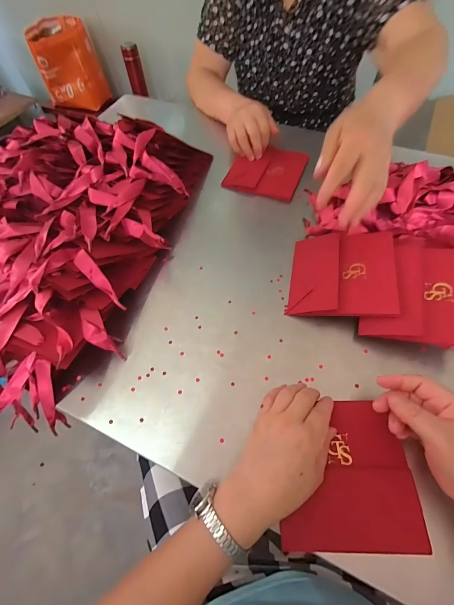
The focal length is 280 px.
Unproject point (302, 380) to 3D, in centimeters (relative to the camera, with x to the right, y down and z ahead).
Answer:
(9.6, 9.9, 36.2)

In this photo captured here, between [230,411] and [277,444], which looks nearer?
[277,444]

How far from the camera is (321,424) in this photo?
0.948 ft

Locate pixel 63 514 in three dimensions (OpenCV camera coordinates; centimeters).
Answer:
(-56.3, 72.9, 97.8)

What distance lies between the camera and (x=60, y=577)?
93.2 centimetres

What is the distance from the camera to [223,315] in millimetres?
417

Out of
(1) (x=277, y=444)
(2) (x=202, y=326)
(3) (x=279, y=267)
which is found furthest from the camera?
(3) (x=279, y=267)

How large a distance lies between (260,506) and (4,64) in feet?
7.645

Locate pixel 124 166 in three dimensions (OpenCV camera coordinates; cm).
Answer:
(-16.4, -21.9, 45.8)

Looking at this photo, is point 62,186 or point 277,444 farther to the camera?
point 62,186

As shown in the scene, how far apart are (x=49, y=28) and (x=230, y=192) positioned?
138.0cm

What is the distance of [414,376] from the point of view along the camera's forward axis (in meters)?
0.298

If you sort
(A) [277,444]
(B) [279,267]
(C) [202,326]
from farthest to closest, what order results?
(B) [279,267], (C) [202,326], (A) [277,444]

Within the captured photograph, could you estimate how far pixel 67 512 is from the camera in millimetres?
982

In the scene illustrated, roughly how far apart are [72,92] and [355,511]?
1.659 meters

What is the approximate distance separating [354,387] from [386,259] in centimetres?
18.2

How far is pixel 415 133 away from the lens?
2.881 ft

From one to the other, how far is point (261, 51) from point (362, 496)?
90.4 cm

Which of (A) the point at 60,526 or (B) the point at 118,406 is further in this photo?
(A) the point at 60,526

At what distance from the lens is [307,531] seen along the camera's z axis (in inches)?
11.22

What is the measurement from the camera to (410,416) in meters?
0.277

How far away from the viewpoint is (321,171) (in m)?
0.358

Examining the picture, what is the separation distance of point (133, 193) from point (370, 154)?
32.7cm
